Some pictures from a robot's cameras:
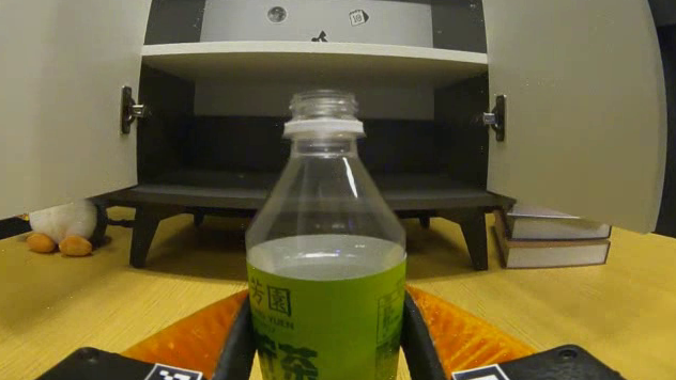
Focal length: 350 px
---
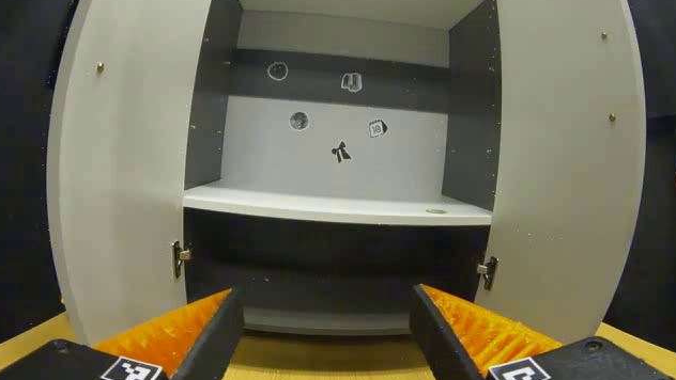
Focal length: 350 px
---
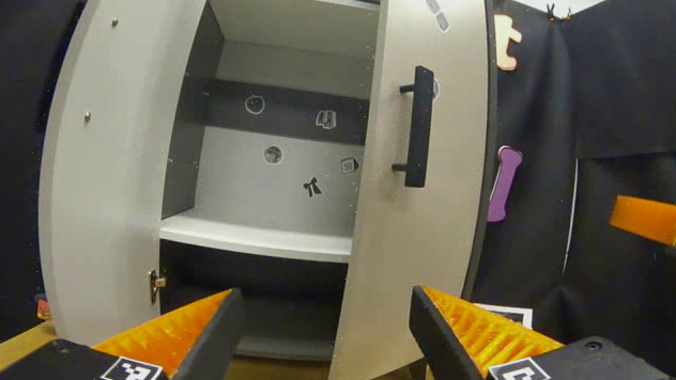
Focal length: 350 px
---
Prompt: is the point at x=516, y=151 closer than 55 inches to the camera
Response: yes

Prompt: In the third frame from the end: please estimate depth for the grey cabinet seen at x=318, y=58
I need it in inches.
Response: 14.8 inches

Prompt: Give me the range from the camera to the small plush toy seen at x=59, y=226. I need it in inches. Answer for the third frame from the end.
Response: 14.6 inches

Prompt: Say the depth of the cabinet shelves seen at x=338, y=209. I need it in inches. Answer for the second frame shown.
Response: 18.5 inches

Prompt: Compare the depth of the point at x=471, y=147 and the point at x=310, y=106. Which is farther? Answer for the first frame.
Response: the point at x=471, y=147

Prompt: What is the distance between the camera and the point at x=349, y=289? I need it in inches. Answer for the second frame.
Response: 24.0 inches

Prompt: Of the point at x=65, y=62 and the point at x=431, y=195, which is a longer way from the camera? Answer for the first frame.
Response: the point at x=431, y=195

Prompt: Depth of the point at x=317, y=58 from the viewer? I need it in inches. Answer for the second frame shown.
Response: 25.2 inches

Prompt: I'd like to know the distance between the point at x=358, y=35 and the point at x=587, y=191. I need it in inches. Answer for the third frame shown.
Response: 37.5 inches

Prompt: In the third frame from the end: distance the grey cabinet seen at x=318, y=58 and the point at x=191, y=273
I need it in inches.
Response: 14.1 inches

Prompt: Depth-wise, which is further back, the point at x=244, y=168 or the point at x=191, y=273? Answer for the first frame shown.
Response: the point at x=244, y=168

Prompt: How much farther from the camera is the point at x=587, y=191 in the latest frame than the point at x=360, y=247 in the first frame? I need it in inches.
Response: 32.7 inches

